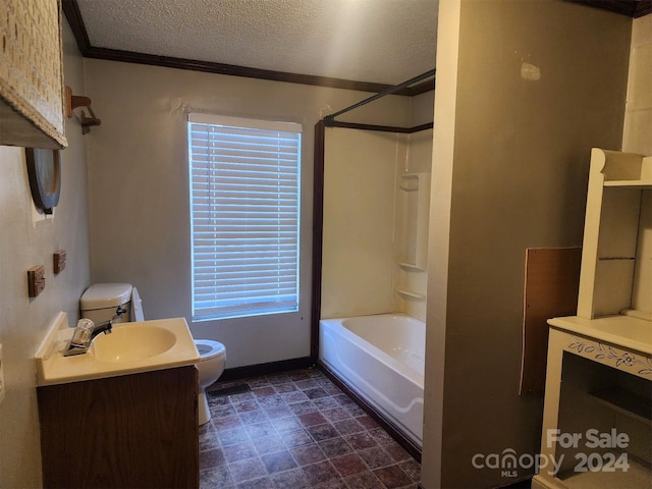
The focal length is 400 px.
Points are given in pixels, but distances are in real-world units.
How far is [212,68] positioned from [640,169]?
2.66 metres

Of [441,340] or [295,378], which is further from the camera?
[295,378]

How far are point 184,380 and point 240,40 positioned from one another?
2056 millimetres

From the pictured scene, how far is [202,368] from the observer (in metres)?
2.40

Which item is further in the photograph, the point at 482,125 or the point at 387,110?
the point at 387,110

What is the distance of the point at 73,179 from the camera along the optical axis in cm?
217

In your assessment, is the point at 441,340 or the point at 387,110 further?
the point at 387,110

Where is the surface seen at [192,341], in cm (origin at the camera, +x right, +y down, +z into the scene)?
(-56, 40, 164)

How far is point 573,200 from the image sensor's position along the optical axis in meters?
1.90

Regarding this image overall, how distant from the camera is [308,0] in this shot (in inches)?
79.2

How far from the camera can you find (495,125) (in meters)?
1.72

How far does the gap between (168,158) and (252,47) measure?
97 centimetres

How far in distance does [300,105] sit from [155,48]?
109 cm

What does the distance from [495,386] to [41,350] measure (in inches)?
72.8

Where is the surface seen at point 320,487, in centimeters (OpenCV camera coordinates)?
(-3, 121, 198)

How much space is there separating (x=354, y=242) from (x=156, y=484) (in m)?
2.33

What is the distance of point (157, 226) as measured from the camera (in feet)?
9.41

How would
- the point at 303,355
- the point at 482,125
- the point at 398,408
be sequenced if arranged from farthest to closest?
the point at 303,355 → the point at 398,408 → the point at 482,125

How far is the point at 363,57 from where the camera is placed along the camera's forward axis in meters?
2.74

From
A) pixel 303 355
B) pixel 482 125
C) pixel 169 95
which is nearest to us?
pixel 482 125

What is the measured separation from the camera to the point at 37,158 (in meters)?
1.36

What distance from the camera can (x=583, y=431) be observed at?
76.0 inches

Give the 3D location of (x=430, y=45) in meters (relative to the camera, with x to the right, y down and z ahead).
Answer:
(0.67, -1.27, 2.53)
